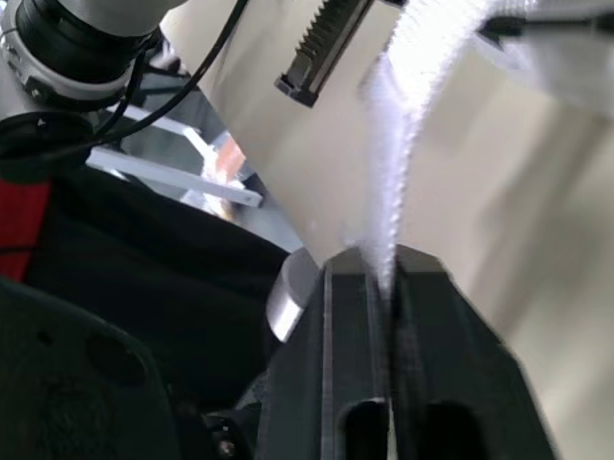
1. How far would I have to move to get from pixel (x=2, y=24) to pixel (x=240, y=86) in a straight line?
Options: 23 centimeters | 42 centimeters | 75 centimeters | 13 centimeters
13 centimeters
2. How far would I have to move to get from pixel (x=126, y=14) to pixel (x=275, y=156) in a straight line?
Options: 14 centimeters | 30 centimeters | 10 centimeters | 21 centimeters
10 centimeters
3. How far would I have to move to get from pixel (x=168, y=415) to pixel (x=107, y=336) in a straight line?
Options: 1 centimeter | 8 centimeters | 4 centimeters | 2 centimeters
4 centimeters
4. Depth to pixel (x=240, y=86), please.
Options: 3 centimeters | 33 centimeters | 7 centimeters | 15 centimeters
33 centimeters
